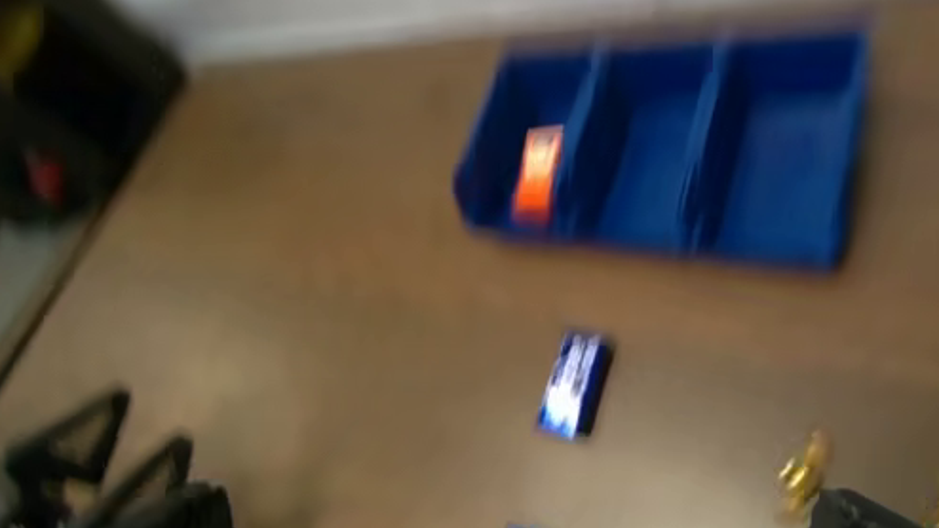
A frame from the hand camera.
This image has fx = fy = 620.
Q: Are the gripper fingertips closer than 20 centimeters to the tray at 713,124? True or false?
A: false
